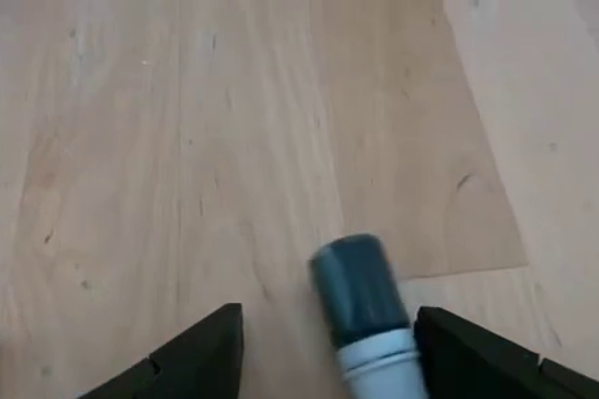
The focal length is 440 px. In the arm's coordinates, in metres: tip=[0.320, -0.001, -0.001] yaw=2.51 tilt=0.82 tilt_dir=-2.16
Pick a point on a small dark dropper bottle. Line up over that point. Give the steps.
Small dark dropper bottle: pixel (365, 330)
Where the gripper would land: (327, 320)
Offset right in the image: about 0.008 m
Offset up in the image: about -0.005 m
Image right, in the arm's axes = (cos(yaw), sin(yaw)) = (cos(2.51), sin(2.51)) = (-0.807, 0.590)
Image up, in the arm's axes = (-sin(yaw), cos(yaw)) = (-0.590, -0.807)
Move = offset right * image right + offset up * image up = 0.008 * (-0.807, 0.590) + (-0.005) * (-0.590, -0.807) = (-0.004, 0.009) m
Target = tip + move = (0.320, -0.001) + (-0.004, 0.009) = (0.316, 0.008) m
Length of the move = sqrt((-0.004)^2 + 0.009^2) = 0.010 m
Lined up to begin with (within 0.02 m)? 0.010 < 0.02, so yes
